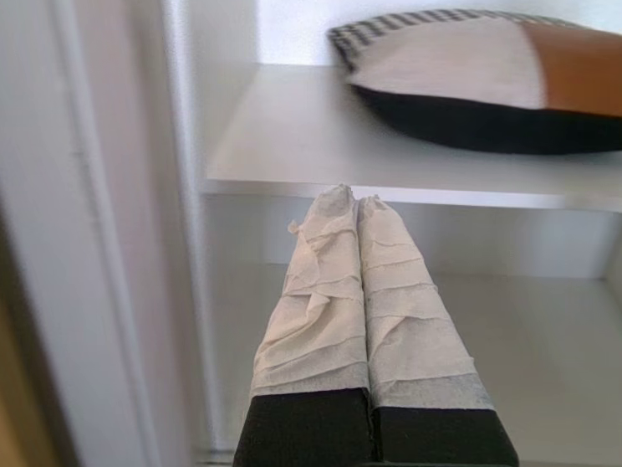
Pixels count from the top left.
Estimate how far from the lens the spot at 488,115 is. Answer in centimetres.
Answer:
~56.8 centimetres
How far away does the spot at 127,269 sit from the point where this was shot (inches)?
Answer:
~19.2 inches
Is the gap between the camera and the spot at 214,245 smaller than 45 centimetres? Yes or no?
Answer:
no
